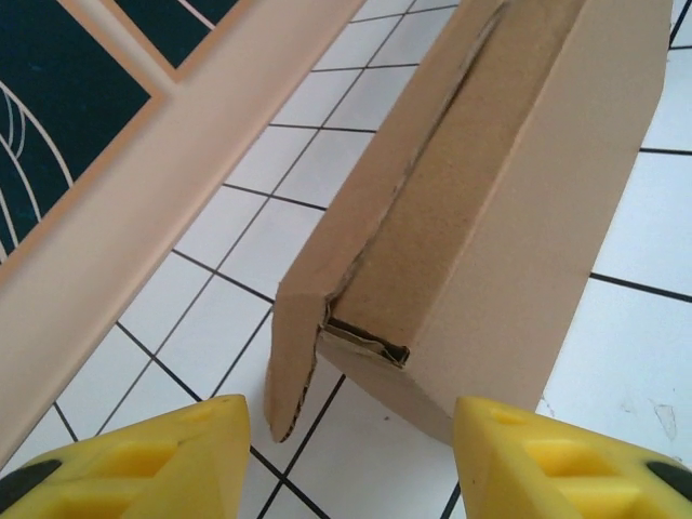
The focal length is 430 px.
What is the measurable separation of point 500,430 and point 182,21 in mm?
552

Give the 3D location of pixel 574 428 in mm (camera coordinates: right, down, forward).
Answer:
(41, 29, 75)

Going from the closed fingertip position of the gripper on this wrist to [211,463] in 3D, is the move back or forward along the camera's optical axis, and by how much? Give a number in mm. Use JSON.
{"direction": "back", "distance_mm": 23}

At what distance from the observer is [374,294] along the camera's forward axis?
122mm

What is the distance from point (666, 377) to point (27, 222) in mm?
535

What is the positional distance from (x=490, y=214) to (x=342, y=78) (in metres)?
0.45

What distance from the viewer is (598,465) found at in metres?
0.07

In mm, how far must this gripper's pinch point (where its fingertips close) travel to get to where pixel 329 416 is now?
203

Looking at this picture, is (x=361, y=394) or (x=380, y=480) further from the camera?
(x=361, y=394)

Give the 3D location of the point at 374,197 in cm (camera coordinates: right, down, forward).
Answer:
(1.0, -2.0, 13.5)

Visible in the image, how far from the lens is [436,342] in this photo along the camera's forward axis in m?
0.12

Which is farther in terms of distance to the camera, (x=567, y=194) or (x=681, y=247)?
(x=681, y=247)

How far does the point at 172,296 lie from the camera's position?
1.467 feet

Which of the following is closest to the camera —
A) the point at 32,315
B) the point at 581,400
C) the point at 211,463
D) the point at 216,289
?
the point at 211,463

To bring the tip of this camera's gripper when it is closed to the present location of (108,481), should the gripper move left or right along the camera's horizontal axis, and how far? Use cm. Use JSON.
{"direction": "left", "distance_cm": 3.4}

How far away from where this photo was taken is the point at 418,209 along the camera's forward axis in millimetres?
129

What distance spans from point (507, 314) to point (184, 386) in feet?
0.98

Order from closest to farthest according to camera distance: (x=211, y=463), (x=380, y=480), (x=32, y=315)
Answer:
(x=211, y=463) → (x=380, y=480) → (x=32, y=315)

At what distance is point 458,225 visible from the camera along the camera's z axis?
0.12 meters

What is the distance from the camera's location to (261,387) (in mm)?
330

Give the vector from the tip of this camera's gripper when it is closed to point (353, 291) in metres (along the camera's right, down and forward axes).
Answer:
(0.001, -0.026, 0.030)

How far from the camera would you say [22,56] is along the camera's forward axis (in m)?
0.39

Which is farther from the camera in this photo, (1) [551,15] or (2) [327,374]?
(2) [327,374]

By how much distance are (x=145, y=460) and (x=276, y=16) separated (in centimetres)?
61.1

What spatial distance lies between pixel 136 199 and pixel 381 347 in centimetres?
46.6

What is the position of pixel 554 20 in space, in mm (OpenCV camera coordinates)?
(73, -84, 147)

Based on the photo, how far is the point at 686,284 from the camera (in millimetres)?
225
